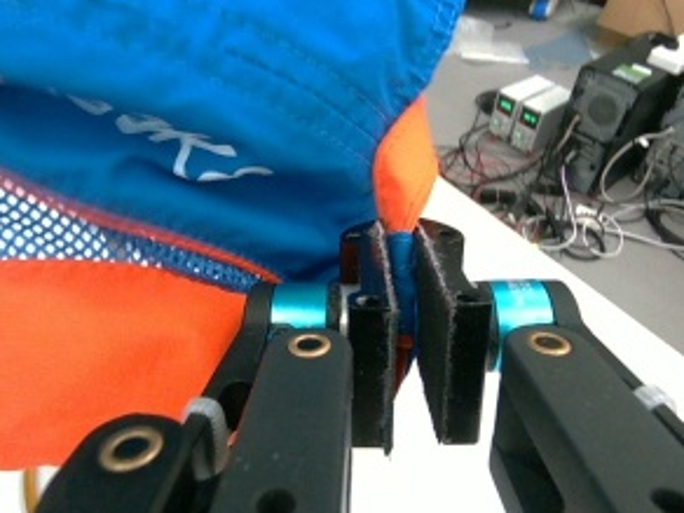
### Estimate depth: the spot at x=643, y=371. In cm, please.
34.7cm.

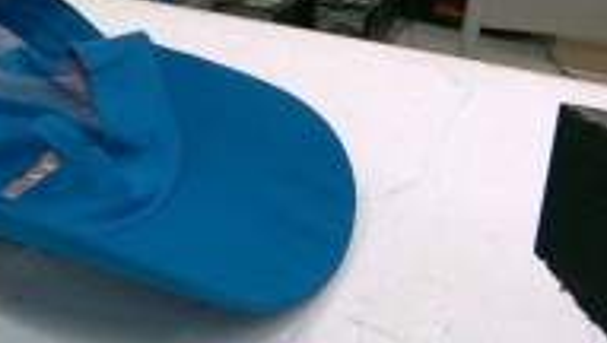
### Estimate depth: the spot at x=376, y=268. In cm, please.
23.0cm.

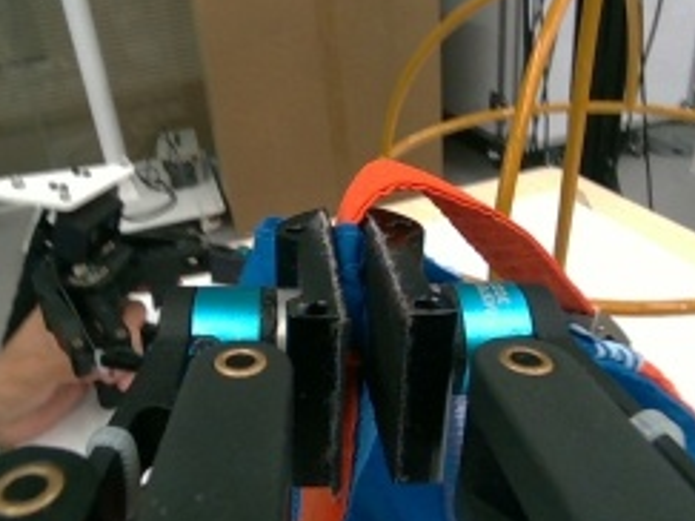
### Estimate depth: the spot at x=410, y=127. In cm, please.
206.6cm.

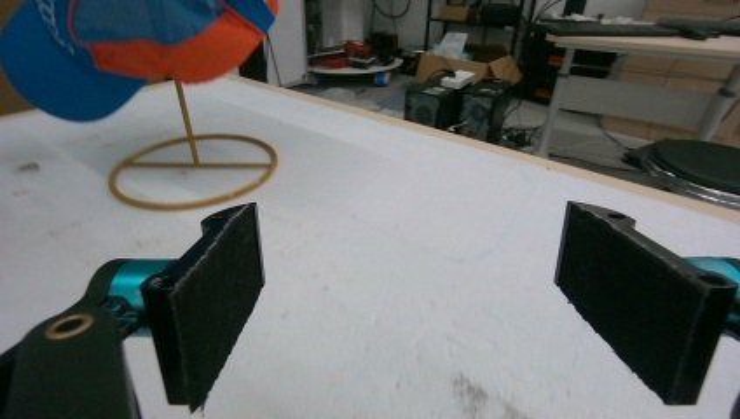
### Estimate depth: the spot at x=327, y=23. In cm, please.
303.9cm.

